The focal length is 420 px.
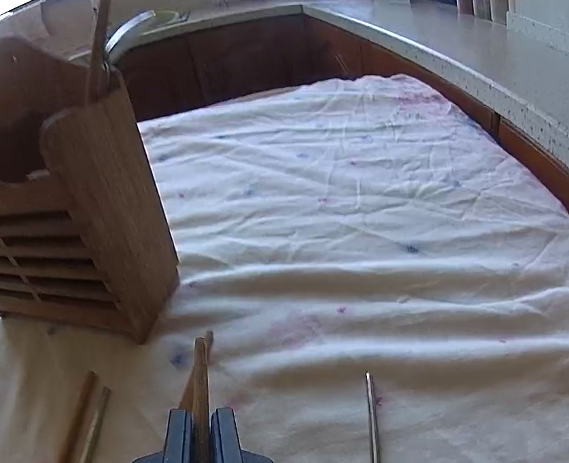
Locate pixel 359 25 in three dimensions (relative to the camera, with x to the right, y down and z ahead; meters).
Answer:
(0.160, -0.399, 0.736)

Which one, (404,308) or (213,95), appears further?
(213,95)

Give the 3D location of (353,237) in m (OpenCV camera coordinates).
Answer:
(0.047, 0.003, 0.282)

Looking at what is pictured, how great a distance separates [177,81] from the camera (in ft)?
3.945

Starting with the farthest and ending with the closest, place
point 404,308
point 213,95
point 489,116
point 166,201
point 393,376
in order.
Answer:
point 213,95, point 489,116, point 166,201, point 404,308, point 393,376

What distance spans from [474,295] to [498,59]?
1.348ft

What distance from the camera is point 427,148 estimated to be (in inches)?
14.98

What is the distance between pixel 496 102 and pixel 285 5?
0.937 m

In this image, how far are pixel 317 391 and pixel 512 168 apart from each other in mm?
285

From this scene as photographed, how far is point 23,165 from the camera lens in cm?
20.4

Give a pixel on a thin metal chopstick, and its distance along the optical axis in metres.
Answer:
(374, 445), 0.164 metres

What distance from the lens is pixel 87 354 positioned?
22.2cm

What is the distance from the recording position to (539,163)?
1.131 ft

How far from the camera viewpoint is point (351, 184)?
0.338 m

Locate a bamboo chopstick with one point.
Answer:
(202, 377)

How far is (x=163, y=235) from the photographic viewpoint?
0.244 metres

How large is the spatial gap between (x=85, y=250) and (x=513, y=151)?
15.98 inches

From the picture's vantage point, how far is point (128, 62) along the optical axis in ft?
3.739

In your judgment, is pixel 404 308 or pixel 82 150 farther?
pixel 404 308
